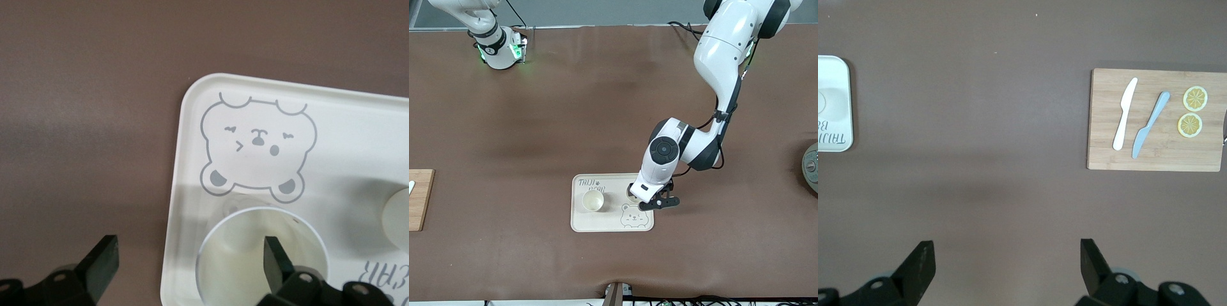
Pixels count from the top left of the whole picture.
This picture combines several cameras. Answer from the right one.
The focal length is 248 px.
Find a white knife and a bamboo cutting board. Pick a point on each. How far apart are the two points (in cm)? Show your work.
White knife: at (1124, 115), depth ≈ 58.0 cm
Bamboo cutting board: at (1156, 121), depth ≈ 58.6 cm
Difference in the image plane ≈ 7.9 cm
Depth difference = 58.6 - 58.0 = 0.6 cm
Total distance = √(difference in the image plane² + depth difference²) = √(7.9² + 0.6²) = 7.9 cm
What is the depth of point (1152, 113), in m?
0.58
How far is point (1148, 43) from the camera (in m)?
0.58
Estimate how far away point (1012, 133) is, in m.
0.59
